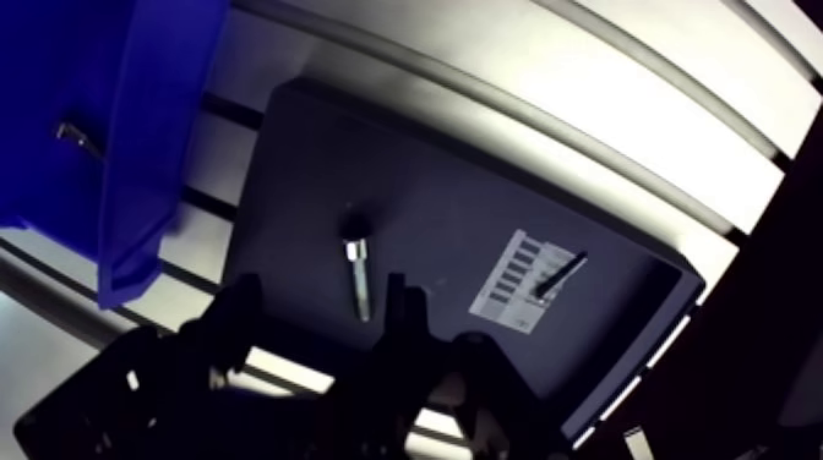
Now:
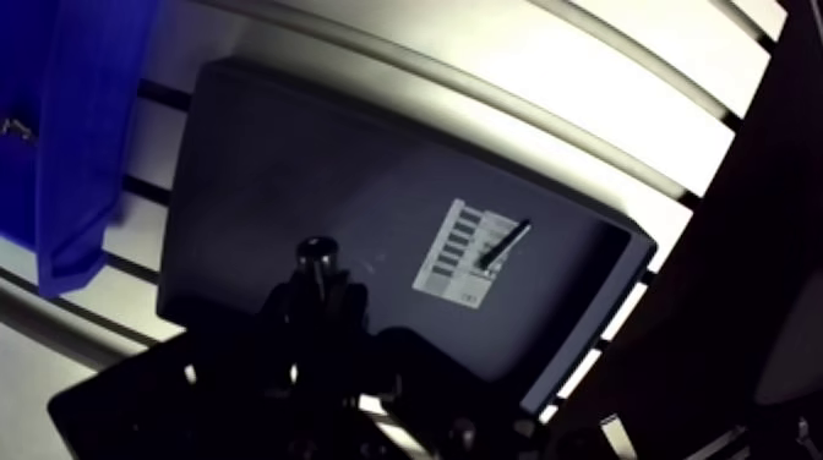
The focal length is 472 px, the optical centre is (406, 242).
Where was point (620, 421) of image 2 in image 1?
[643, 434]
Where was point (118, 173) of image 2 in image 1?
[178, 183]
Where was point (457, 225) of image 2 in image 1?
[517, 255]
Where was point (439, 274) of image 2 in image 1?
[495, 300]
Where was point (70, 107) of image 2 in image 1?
[138, 123]
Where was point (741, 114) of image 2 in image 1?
[791, 155]
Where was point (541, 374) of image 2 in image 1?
[585, 400]
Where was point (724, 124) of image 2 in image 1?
[774, 164]
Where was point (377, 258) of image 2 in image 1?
[437, 282]
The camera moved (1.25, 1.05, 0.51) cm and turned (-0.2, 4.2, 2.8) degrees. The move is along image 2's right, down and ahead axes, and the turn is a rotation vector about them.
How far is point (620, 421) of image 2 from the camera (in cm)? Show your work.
Same point in image 1: (643, 434)
Lens distortion: too large to triangulate
Estimated depth ≈ 170.9 cm
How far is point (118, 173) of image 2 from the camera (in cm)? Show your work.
Same point in image 1: (178, 183)
Lens distortion: too large to triangulate
Estimated depth ≈ 19.7 cm
